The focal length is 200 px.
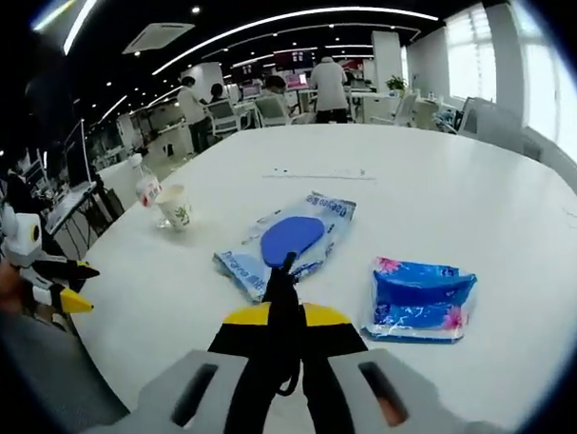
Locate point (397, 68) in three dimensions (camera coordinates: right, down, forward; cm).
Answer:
(273.5, -372.0, 344.1)

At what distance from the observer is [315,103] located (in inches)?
90.00

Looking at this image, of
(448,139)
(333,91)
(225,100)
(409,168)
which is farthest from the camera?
(225,100)

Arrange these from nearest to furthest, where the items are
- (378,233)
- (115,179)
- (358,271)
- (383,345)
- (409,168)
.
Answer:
(383,345), (358,271), (378,233), (409,168), (115,179)

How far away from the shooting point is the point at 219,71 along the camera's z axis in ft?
14.957

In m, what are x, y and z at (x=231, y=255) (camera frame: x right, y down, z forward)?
(-0.083, 0.056, 0.283)

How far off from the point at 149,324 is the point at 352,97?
297.3 centimetres

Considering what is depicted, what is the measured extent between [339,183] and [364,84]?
223.55 inches

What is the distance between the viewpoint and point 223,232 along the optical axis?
34.7 centimetres

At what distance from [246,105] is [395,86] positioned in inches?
98.18

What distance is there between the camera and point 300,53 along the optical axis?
7.489ft

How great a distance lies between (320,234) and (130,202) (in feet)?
6.675

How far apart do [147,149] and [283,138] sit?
5.381 meters

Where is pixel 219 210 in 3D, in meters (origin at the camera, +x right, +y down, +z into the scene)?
(-0.146, -0.013, 0.408)

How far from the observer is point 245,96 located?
121.19 inches

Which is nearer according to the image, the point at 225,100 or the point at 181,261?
the point at 181,261

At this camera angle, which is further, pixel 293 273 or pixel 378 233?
pixel 378 233

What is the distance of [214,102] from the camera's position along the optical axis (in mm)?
2461

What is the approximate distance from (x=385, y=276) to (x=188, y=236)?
339 millimetres

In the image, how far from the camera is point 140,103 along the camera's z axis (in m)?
3.738

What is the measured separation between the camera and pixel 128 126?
370.9cm

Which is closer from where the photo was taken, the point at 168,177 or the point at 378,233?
the point at 378,233

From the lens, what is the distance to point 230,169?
23.17 inches
